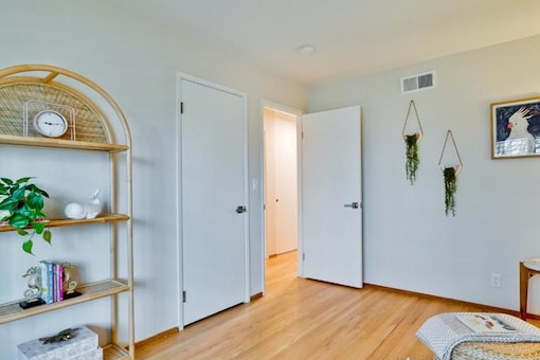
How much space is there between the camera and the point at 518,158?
267 centimetres

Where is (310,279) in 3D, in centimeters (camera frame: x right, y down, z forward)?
(51, 121, 392)

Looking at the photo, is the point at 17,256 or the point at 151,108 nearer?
the point at 17,256

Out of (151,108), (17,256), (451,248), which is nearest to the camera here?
(17,256)

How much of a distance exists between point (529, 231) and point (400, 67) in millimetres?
1983

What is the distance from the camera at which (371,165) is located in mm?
3581

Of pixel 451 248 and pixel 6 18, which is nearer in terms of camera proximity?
pixel 6 18

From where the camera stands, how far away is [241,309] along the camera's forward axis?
3.06 metres

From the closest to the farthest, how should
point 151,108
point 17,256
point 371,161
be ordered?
point 17,256
point 151,108
point 371,161

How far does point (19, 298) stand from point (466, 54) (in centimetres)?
385

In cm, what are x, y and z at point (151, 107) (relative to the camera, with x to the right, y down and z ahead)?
(-88, -54, 249)

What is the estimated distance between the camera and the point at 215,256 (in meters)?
2.94

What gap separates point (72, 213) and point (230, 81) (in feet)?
6.03

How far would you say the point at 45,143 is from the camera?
174 centimetres

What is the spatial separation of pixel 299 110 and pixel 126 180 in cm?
236

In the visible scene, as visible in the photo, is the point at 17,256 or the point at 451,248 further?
the point at 451,248

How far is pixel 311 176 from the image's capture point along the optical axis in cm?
391

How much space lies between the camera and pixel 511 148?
269 cm

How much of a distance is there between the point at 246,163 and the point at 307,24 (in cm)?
138

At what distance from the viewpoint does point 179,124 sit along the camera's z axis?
2668 millimetres

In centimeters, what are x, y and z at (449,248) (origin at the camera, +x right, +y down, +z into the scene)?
(176, 67, 304)

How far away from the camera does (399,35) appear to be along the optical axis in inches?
105

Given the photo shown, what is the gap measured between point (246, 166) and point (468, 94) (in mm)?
2227
